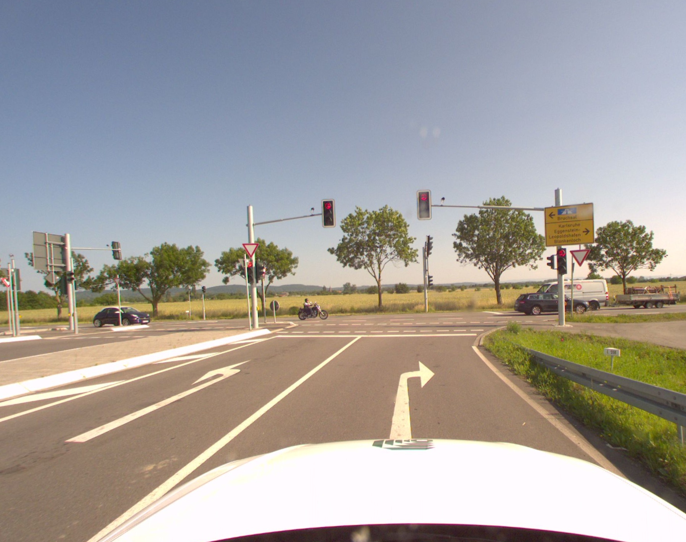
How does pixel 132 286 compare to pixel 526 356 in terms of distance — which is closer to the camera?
pixel 526 356

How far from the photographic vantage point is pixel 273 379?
707 centimetres

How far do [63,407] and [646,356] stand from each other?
12.2 m

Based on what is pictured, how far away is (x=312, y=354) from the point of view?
9941 mm

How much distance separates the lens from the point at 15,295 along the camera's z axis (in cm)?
2230

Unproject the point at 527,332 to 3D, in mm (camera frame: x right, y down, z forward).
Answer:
(7025, 2274, 13069)

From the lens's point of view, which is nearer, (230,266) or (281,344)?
(281,344)

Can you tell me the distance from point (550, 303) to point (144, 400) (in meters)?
22.5

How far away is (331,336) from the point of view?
13.9 m

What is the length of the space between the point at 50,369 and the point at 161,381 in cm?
273

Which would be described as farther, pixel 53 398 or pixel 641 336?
pixel 641 336

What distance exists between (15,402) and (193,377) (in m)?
2.38

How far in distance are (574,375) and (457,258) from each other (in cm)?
4009

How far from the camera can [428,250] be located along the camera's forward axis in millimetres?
28683

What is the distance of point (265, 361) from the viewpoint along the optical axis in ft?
29.8

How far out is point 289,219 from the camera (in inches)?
754

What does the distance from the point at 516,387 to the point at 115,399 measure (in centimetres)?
622

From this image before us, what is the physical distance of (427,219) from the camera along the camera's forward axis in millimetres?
16762

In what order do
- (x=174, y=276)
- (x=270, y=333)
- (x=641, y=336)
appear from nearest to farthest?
(x=641, y=336) < (x=270, y=333) < (x=174, y=276)

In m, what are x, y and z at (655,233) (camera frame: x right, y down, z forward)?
(35.92, -4.46, 38.07)

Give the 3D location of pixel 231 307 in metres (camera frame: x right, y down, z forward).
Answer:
(-15.62, 5.36, 56.29)

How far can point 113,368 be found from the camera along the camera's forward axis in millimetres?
8658

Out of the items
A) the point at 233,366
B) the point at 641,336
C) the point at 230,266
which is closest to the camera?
the point at 233,366
